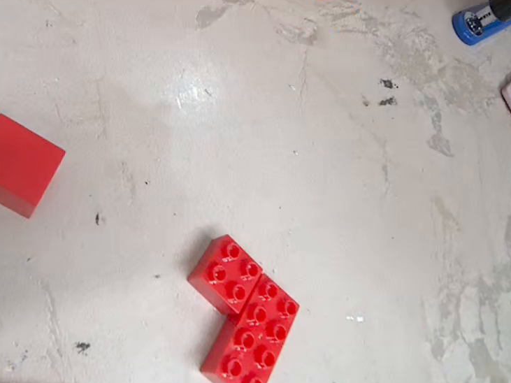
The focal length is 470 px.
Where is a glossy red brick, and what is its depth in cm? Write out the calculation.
Location: (242, 358)
Edges: (224, 325), (281, 354)
Size in the image = √((281 − 224)² + (354 − 325)²) = 64 px
Actual size ≈ 3.7 cm
Depth = focal length × actual size / size in the image = 470 × 3.7 / 64 = 27.2 cm
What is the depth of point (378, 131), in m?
0.40
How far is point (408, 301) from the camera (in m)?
0.36
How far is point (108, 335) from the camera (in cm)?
26.0
